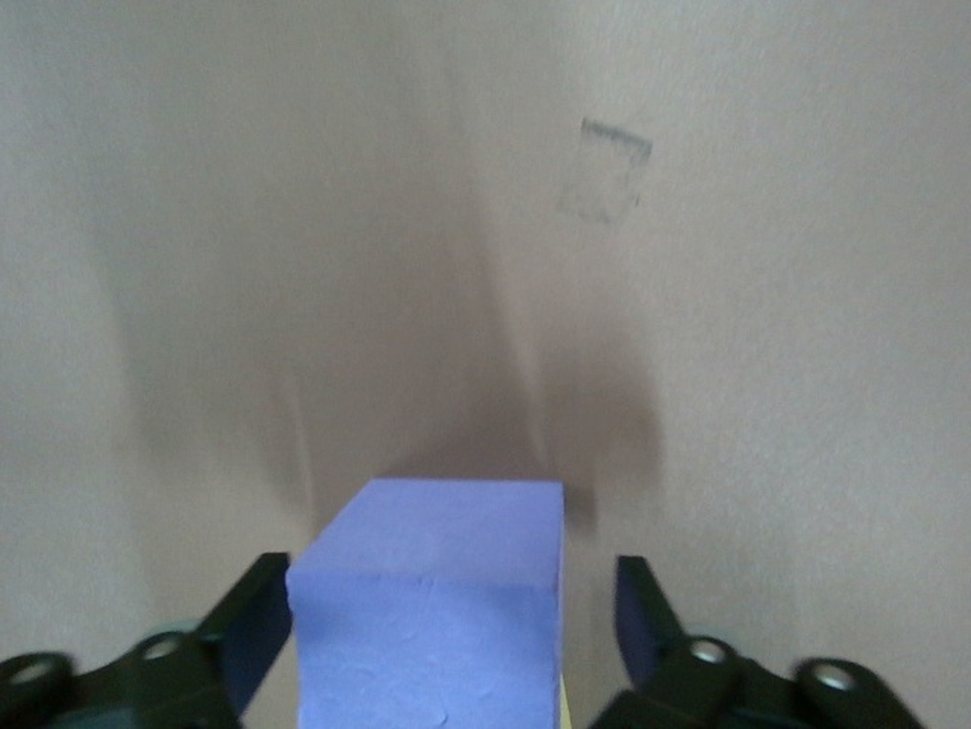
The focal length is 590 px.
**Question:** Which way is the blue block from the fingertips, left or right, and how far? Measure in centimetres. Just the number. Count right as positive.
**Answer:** -0.3

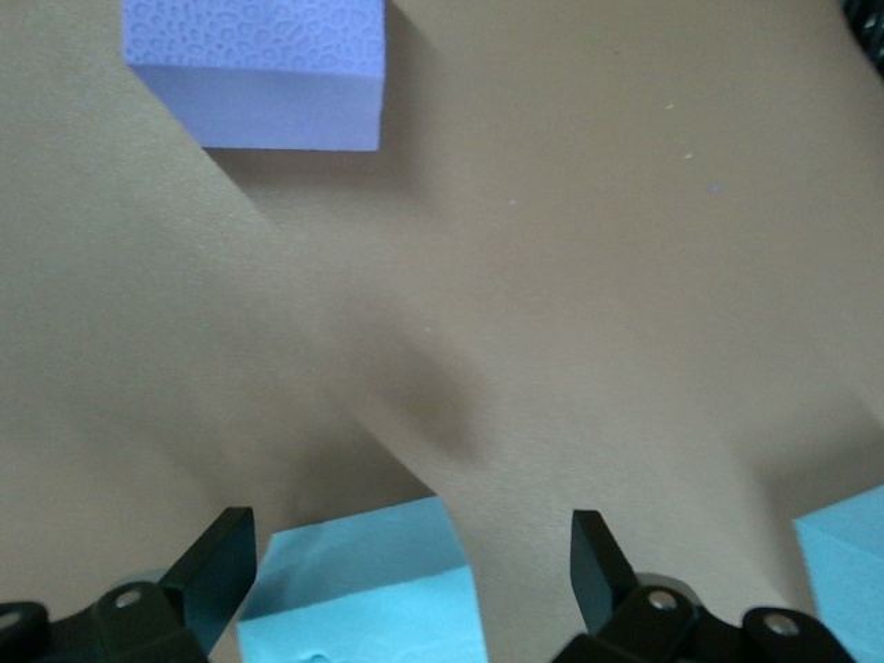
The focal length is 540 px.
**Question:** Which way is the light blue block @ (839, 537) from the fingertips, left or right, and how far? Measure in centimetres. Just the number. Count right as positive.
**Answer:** 15.9

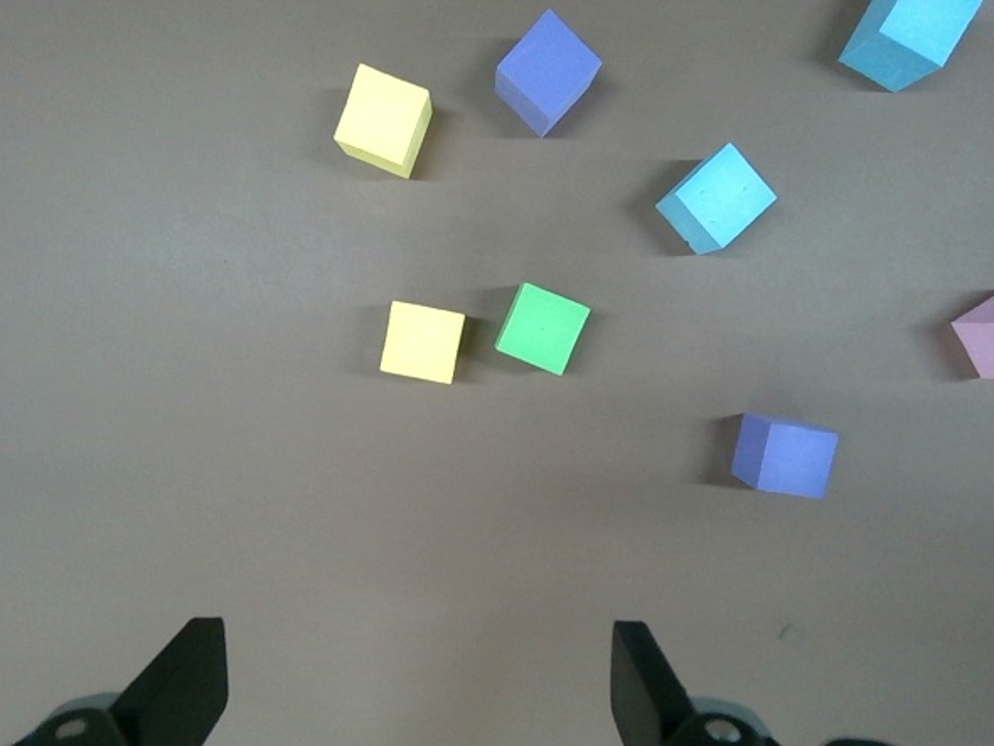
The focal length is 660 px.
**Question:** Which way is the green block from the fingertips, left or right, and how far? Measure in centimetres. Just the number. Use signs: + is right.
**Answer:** 8.0

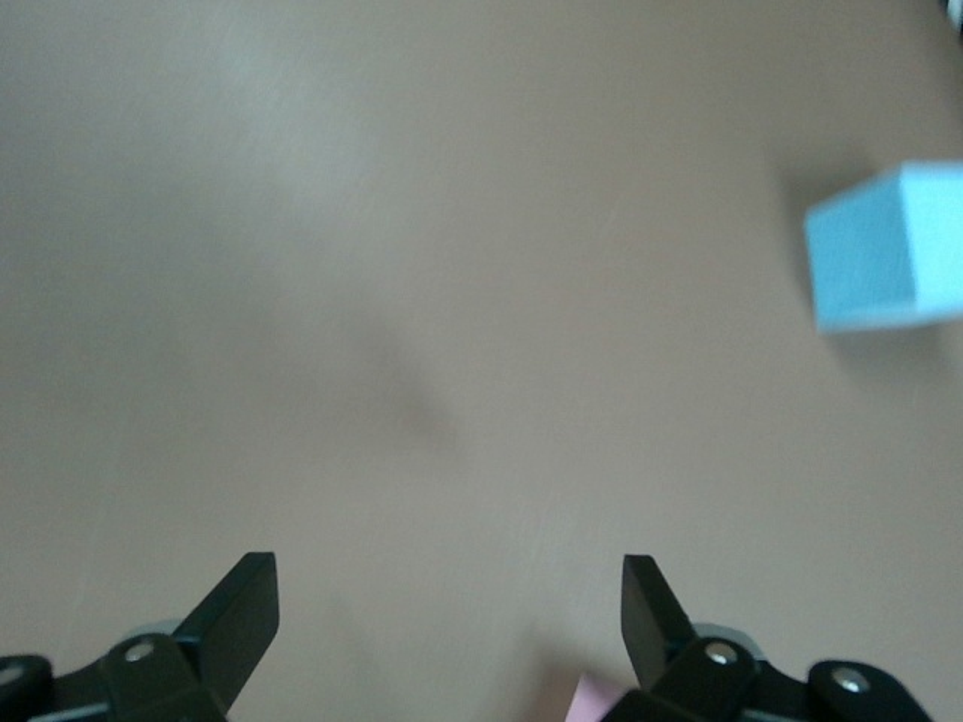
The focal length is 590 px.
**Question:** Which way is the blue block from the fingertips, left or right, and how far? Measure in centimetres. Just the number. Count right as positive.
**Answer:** 18.9

